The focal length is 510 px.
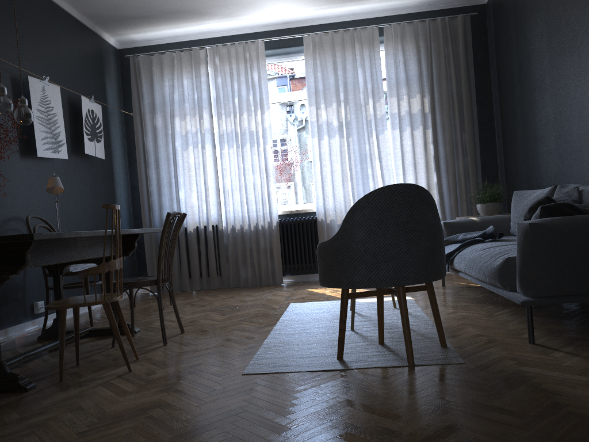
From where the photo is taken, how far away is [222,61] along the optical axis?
5810 mm

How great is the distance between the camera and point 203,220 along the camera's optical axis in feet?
19.4

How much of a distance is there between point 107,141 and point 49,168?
1253 mm

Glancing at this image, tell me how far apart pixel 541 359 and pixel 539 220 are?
65 centimetres

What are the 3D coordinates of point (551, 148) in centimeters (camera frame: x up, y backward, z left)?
(67, -423, -213)

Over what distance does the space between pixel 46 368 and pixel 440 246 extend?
7.13ft

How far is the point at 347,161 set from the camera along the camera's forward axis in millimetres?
5697

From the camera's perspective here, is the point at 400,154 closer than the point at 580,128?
No

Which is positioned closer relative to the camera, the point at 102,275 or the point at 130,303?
the point at 102,275

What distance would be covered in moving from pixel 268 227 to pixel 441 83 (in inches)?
97.6

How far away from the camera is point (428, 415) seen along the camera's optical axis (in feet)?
5.55

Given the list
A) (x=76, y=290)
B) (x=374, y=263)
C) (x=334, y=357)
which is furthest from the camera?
(x=76, y=290)

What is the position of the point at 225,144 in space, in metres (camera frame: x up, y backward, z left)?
(0.97, -5.84, 0.79)

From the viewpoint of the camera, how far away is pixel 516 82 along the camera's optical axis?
493 cm

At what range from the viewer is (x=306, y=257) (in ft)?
19.0

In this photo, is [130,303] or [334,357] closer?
[334,357]

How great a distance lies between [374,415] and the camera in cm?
173

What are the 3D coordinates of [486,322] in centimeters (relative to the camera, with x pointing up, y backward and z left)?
(-55, -301, -113)

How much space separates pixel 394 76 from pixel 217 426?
4.75 metres

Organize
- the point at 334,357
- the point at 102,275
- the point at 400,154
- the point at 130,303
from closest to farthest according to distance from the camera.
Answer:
the point at 334,357 → the point at 102,275 → the point at 130,303 → the point at 400,154

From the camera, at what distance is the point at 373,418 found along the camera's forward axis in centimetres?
171

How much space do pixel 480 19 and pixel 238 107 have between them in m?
2.87

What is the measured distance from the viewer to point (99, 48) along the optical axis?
5669 mm
